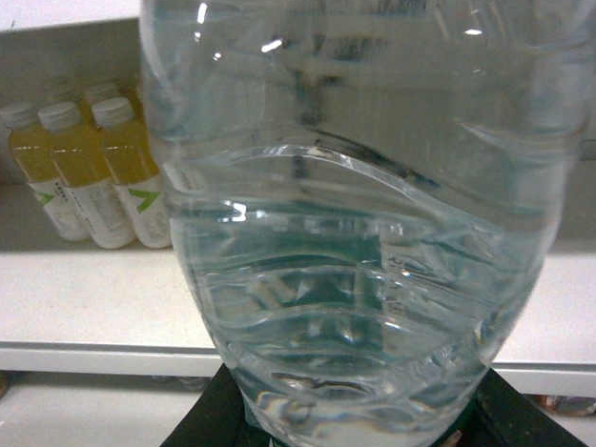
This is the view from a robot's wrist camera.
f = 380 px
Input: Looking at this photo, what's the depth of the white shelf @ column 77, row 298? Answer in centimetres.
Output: 44.1
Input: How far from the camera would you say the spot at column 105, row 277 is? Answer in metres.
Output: 0.465
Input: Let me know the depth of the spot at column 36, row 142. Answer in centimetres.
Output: 45.1
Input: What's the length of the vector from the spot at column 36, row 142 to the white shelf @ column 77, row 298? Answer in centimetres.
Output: 18.8
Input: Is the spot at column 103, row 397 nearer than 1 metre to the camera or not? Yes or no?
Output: Yes.
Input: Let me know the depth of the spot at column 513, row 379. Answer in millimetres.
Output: 315
